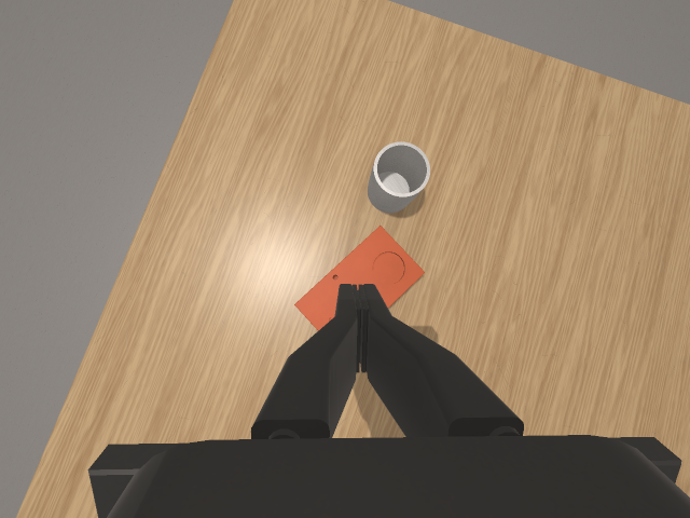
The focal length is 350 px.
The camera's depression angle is 83 degrees.
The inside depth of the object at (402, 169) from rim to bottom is 6.4 cm.
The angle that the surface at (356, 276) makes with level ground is 0 degrees.
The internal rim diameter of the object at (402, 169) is 4.6 cm.
